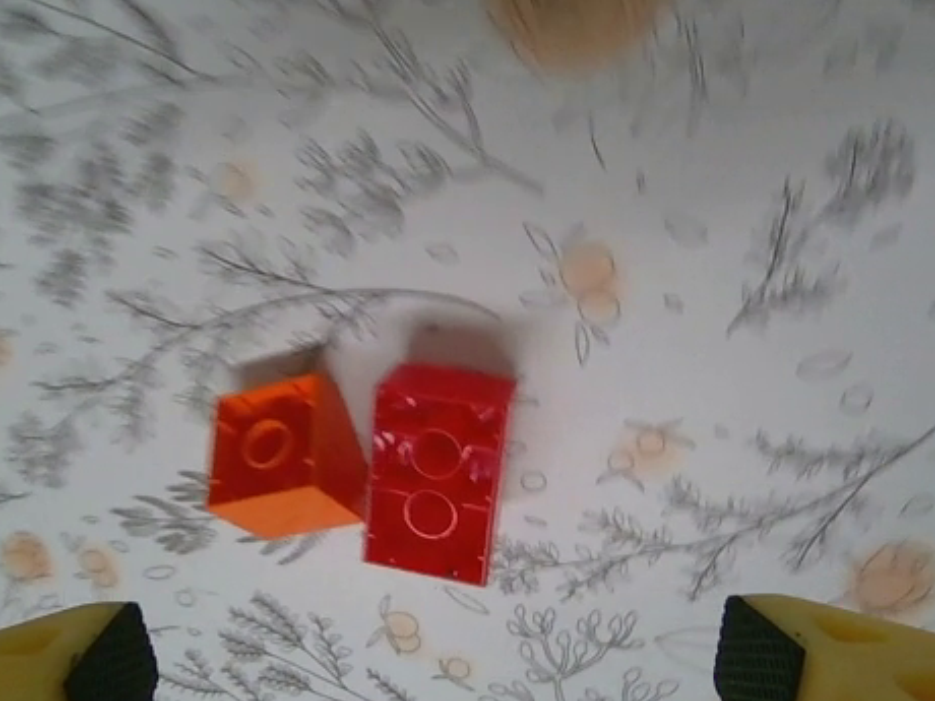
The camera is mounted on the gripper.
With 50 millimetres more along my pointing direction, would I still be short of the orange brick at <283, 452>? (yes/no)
yes
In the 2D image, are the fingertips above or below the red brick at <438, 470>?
below
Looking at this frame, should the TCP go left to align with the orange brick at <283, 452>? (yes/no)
yes
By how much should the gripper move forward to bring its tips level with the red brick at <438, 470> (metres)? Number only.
0.086
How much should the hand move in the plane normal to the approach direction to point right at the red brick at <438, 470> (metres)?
right by 0.002 / down by 0.036
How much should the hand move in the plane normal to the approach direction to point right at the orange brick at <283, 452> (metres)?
left by 0.036 / down by 0.038
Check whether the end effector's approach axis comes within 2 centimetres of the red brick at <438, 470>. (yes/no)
no
